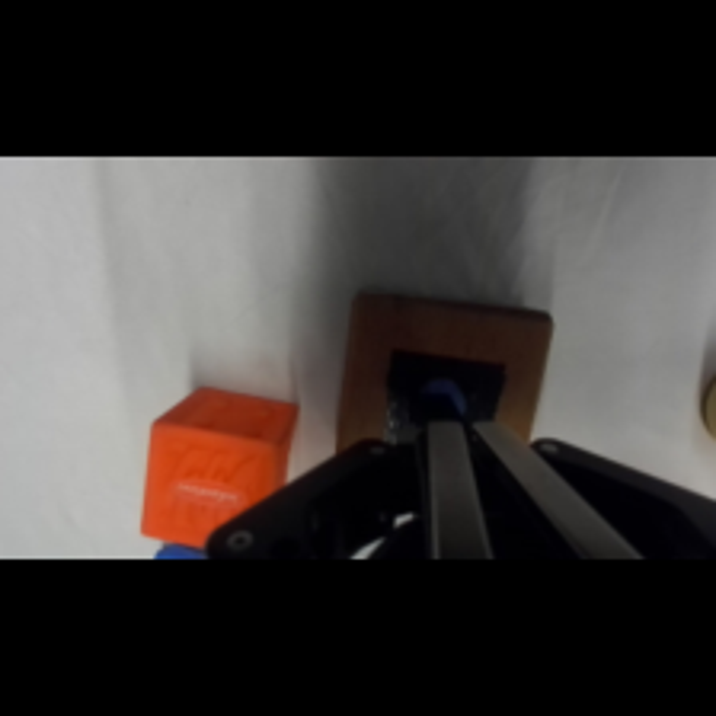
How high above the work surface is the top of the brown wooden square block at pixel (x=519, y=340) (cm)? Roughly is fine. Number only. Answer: 4
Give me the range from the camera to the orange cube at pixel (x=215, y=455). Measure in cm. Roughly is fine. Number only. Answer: 17
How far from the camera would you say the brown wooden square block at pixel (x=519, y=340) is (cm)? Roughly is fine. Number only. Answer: 17
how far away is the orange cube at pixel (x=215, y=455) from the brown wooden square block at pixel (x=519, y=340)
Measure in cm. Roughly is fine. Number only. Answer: 14
